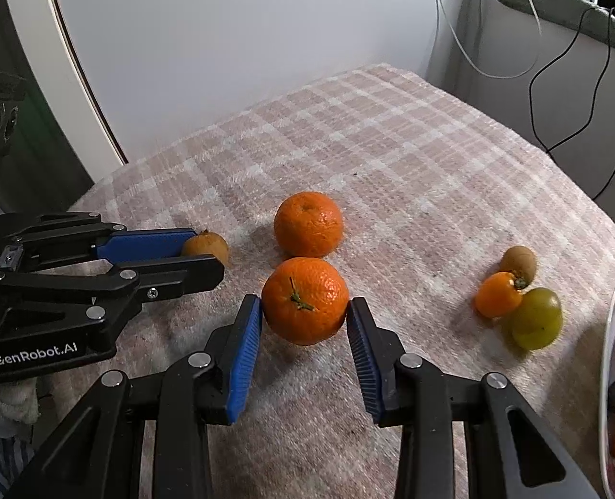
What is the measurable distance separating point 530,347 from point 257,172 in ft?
0.72

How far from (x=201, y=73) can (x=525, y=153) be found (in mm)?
338

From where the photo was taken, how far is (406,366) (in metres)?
0.08

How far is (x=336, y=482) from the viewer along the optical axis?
0.10 meters

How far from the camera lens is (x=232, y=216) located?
7.76 inches

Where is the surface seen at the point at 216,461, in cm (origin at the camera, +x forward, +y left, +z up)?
(11.1, 4.3, -10.4)

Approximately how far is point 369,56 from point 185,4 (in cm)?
26.6

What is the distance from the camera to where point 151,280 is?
0.11m

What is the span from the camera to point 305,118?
261mm

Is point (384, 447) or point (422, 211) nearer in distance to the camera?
point (384, 447)

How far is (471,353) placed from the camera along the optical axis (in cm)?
13.5

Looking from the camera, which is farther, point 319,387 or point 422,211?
point 422,211

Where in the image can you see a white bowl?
[610,335]

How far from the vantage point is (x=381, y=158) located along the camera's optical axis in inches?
8.76

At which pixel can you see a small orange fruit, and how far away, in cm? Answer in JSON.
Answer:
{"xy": [497, 293], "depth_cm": 13.1}

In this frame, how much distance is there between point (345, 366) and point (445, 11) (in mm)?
558

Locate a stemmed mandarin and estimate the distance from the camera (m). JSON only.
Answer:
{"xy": [305, 301], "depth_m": 0.111}

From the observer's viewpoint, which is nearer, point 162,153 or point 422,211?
point 422,211

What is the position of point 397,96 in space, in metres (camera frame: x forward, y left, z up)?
(0.279, -0.100, 0.165)

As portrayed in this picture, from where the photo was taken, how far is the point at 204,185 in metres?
0.22
